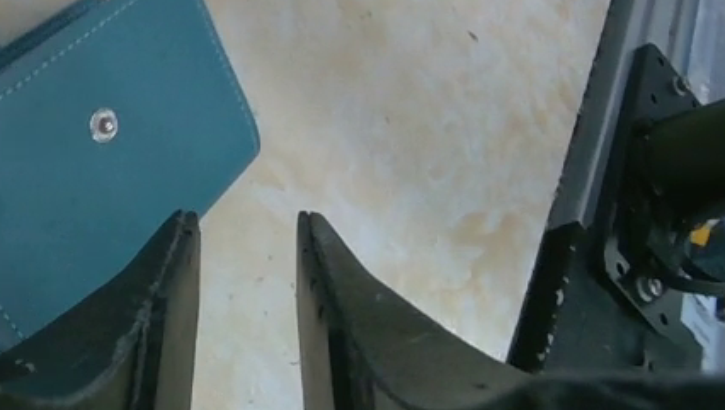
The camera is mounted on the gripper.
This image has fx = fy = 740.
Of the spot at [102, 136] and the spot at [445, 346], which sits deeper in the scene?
The spot at [102, 136]
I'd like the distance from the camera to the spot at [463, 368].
7.8 centimetres
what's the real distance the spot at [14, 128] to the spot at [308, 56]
15.0 centimetres
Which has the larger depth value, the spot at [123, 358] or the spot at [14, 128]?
The spot at [14, 128]
